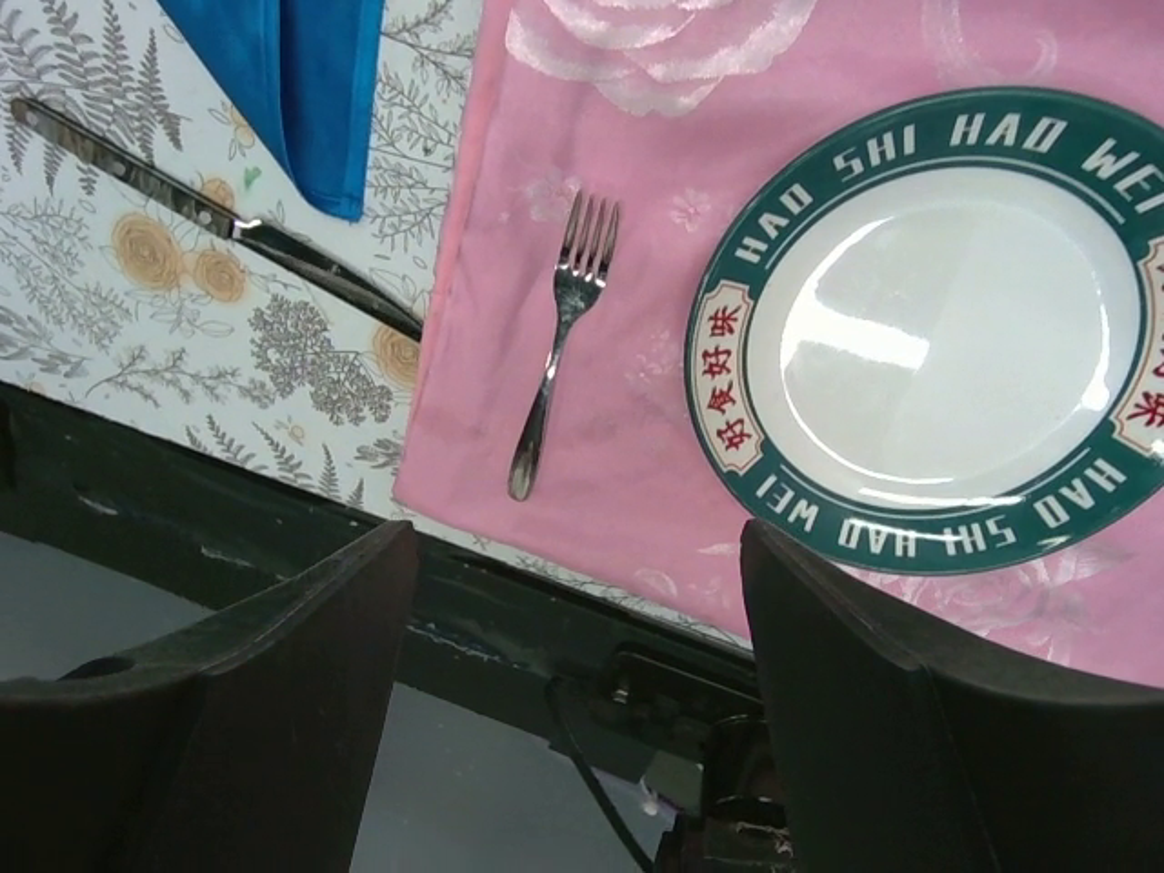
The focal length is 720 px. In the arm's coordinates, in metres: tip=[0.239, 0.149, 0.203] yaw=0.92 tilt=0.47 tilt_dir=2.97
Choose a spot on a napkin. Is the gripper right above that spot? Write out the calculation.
Napkin: pixel (668, 108)
Going straight down, the gripper lands at: (678, 306)
Offset right in the image ~ -0.008 m
Offset up in the image ~ 0.080 m
Image right, in the arm's axes = (cos(yaw), sin(yaw)) = (cos(0.92), sin(0.92)) = (0.606, 0.796)
Image up, in the arm's axes = (-sin(yaw), cos(yaw)) = (-0.796, 0.606)
Move = offset right * image right + offset up * image up = -0.008 * (0.606, 0.796) + 0.080 * (-0.796, 0.606) = (-0.069, 0.042) m
New position = tip + move = (0.239, 0.149) + (-0.069, 0.042) = (0.170, 0.191) m
Length of the move = sqrt((-0.069)**2 + 0.042**2) = 0.081 m
Lined up (within 0.02 m)? 0.081 >= 0.02, so no
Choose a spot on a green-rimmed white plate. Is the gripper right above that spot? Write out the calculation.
Green-rimmed white plate: pixel (928, 326)
Going straight down, the gripper lands at: (678, 306)
Offset right in the image ~ 0.102 m
Offset up in the image ~ 0.000 m
Image right, in the arm's axes = (cos(yaw), sin(yaw)) = (cos(0.92), sin(0.92)) = (0.606, 0.796)
Image up, in the arm's axes = (-sin(yaw), cos(yaw)) = (-0.796, 0.606)
Move = offset right * image right + offset up * image up = 0.102 * (0.606, 0.796) + 0.000 * (-0.796, 0.606) = (0.062, 0.081) m
New position = tip + move = (0.239, 0.149) + (0.062, 0.081) = (0.301, 0.230) m
Length of the move = sqrt(0.062**2 + 0.081**2) = 0.102 m
Lined up (within 0.02 m)? 0.102 >= 0.02, so no
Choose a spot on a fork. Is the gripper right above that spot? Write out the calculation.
Fork: pixel (588, 246)
Going straight down, the gripper lands at: (678, 306)
Offset right in the image ~ -0.040 m
Offset up in the image ~ 0.025 m
Image right, in the arm's axes = (cos(yaw), sin(yaw)) = (cos(0.92), sin(0.92)) = (0.606, 0.796)
Image up, in the arm's axes = (-sin(yaw), cos(yaw)) = (-0.796, 0.606)
Move = offset right * image right + offset up * image up = -0.040 * (0.606, 0.796) + 0.025 * (-0.796, 0.606) = (-0.044, -0.017) m
New position = tip + move = (0.239, 0.149) + (-0.044, -0.017) = (0.195, 0.132) m
Length of the move = sqrt((-0.044)**2 + (-0.017)**2) = 0.047 m
Lined up (within 0.02 m)? 0.047 >= 0.02, so no
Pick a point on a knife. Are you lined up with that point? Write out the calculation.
Knife: pixel (59, 128)
Going straight down, the gripper lands at: (678, 306)
Offset right in the image ~ -0.295 m
Offset up in the image ~ 0.070 m
Image right, in the arm's axes = (cos(yaw), sin(yaw)) = (cos(0.92), sin(0.92)) = (0.606, 0.796)
Image up, in the arm's axes = (-sin(yaw), cos(yaw)) = (-0.796, 0.606)
Move = offset right * image right + offset up * image up = -0.295 * (0.606, 0.796) + 0.070 * (-0.796, 0.606) = (-0.234, -0.192) m
New position = tip + move = (0.239, 0.149) + (-0.234, -0.192) = (0.005, -0.043) m
Length of the move = sqrt((-0.234)**2 + (-0.192)**2) = 0.303 m
Lined up (within 0.02 m)? 0.303 >= 0.02, so no
